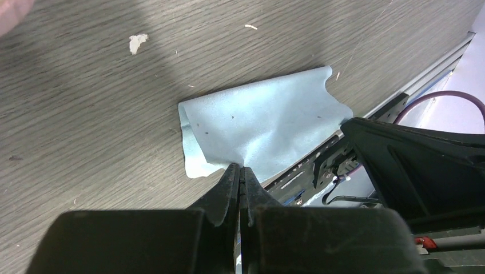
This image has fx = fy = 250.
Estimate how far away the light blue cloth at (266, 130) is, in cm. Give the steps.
True span ~ 6.2 cm
Edges: (254, 83), (277, 173)
Span in the image = sqrt((277 - 254)**2 + (173 - 83)**2) = 93 px
Depth = focal length * true span / span in the image = 250 * 6.2 / 93 = 16.7 cm
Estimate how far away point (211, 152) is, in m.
0.144
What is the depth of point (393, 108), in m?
0.364
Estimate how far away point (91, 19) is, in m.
0.095
